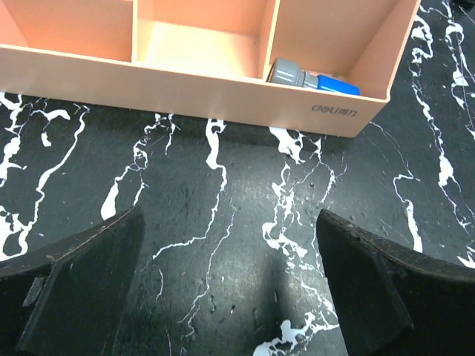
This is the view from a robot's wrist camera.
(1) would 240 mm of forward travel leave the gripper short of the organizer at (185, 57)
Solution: Nope
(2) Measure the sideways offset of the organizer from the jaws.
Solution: Left by 31 mm
